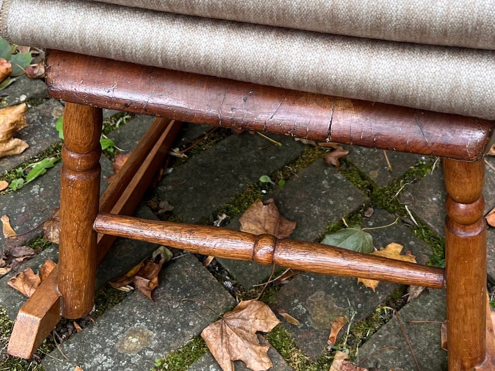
narrower than 5 centimeters, the chair leg @ (78, 207)? Return JSON.
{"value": true}

Need depth of the wooden chair seat @ (262, 108) from the camera. (in cm) Return JSON.
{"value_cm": 92.7}

Next, the distance between the turned chair leg @ (466, 270) and the wooden chair seat @ (262, 108). (in cm) Return JSON.
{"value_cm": 25.3}

The length of the wooden chair seat @ (262, 108) is what? (in cm) Return JSON.
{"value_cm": 37.5}

